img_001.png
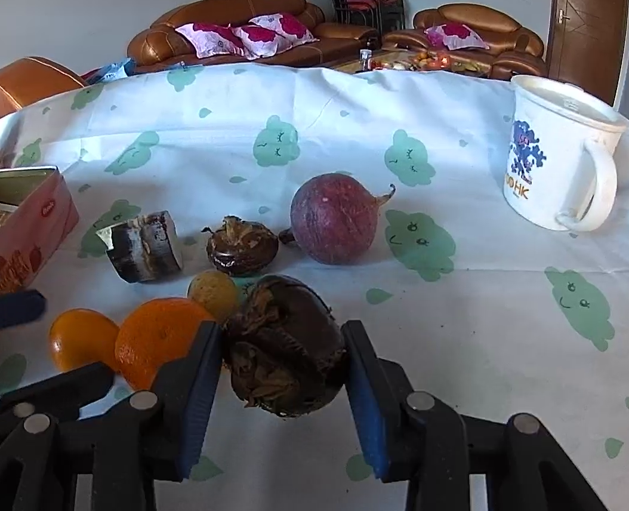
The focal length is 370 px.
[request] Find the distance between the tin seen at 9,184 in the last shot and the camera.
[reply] 242 millimetres
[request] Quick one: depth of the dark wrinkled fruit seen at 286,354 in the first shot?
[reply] 100 millimetres
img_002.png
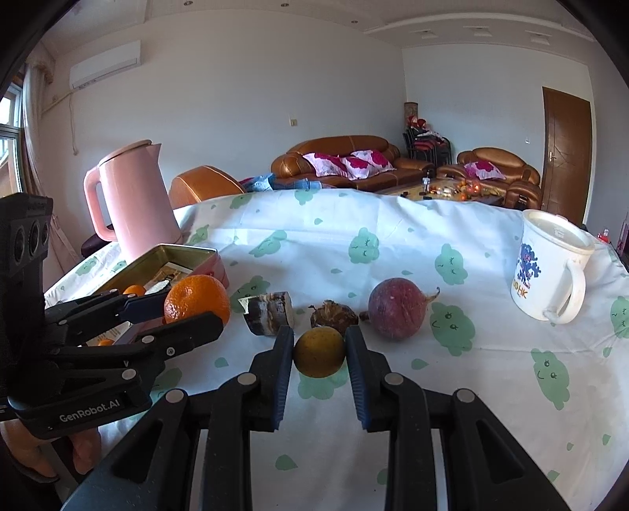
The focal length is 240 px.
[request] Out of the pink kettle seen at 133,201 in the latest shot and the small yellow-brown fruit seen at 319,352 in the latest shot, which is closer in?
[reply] the small yellow-brown fruit
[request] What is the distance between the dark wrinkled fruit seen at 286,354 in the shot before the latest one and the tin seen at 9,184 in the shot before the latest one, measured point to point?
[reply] 316 millimetres
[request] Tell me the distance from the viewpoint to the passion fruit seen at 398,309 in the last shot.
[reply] 173 millimetres
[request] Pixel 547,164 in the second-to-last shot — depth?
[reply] 212 millimetres
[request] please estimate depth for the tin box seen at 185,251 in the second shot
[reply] 307 millimetres
